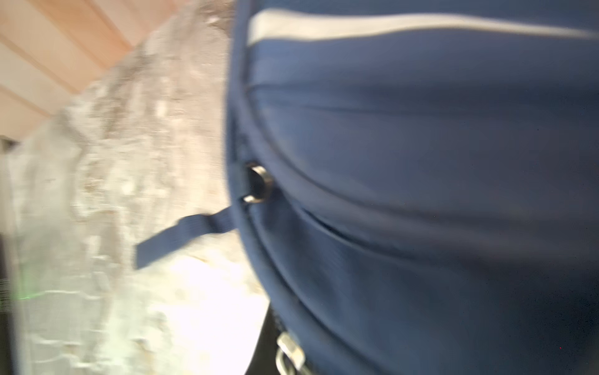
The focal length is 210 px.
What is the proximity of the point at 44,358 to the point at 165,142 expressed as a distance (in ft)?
0.76

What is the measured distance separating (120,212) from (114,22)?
37.1cm

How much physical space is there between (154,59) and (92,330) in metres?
0.37

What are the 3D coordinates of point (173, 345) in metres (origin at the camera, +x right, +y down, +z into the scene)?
(-0.094, 0.128, 0.177)

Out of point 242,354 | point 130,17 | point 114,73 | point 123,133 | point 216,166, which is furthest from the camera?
point 130,17

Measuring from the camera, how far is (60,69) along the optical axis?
38.4 centimetres

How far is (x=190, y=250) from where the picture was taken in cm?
20.7

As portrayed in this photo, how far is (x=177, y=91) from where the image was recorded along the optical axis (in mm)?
308

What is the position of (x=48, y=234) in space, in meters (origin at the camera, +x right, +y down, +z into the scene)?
(-0.295, 0.060, 0.260)

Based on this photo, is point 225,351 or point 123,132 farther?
point 123,132

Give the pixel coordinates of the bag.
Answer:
[421, 162]

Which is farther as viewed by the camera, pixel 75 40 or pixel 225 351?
pixel 75 40

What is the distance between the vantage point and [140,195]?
0.25 meters

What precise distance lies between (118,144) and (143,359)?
0.25 meters

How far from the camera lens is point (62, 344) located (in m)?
0.20

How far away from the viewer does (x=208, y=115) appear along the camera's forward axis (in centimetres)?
27.3

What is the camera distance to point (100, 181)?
0.901ft

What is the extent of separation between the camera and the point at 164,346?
7.04 inches
